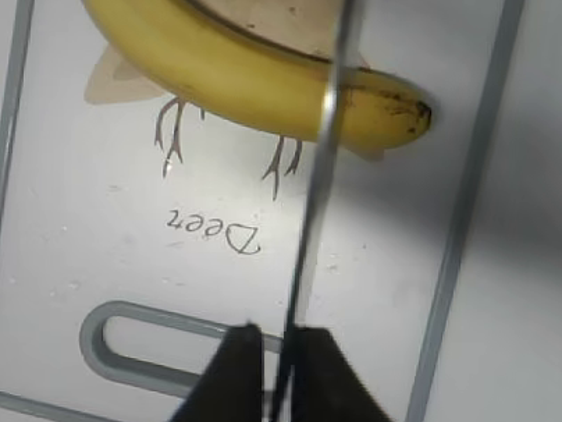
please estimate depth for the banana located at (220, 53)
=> Approx. 27.0 centimeters
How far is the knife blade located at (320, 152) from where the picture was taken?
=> Approx. 30.2 centimeters
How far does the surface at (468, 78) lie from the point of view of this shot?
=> Approx. 29.8 centimeters
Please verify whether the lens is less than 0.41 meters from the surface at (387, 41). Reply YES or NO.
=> YES
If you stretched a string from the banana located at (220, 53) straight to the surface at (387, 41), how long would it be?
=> Approx. 7.6 centimeters
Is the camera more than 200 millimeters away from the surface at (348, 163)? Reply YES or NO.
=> YES
